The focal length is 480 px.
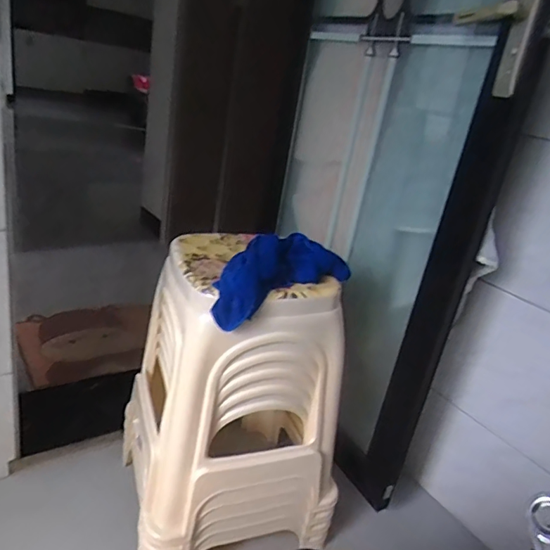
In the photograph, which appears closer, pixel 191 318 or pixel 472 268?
pixel 191 318

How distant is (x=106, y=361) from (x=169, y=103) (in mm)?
1463

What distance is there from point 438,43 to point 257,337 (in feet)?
2.172

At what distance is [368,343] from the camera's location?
107.9 cm

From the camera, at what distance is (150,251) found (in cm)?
218.8

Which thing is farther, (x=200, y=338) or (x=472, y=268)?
(x=472, y=268)

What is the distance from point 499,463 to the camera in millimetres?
1052

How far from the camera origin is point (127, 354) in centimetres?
143.1

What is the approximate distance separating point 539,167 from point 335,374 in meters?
0.593

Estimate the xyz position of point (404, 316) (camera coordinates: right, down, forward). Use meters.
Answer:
(0.276, 0.089, 1.017)

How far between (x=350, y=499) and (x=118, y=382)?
0.668 m

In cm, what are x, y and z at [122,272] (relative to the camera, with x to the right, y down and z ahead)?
(-65.0, -1.0, 203.2)

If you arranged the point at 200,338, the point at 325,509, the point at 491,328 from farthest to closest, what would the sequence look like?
the point at 491,328 → the point at 325,509 → the point at 200,338

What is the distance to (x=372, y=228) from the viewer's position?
1.045 metres

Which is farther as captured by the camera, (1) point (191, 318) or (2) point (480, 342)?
(2) point (480, 342)

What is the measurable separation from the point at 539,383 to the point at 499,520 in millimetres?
369

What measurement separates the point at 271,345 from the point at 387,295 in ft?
1.191

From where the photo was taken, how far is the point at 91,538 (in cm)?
96.4

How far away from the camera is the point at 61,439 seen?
1.135m

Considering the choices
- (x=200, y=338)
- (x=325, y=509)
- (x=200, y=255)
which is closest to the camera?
(x=200, y=338)

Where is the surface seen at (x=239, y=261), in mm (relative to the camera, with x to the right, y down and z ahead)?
(-58, -22, 775)

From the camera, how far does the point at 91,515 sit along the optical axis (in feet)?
3.273

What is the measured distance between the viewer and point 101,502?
1.025 metres
